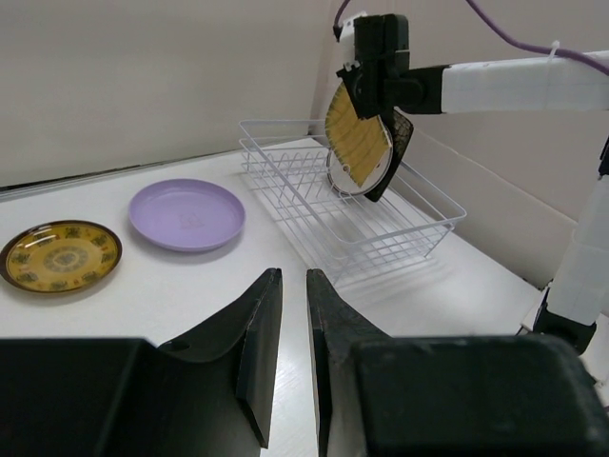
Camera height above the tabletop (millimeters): 436
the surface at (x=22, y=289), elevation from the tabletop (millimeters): 16
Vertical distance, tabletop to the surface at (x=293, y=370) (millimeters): 0
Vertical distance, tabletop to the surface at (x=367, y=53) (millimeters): 337
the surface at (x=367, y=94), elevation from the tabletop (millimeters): 290
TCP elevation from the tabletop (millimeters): 332
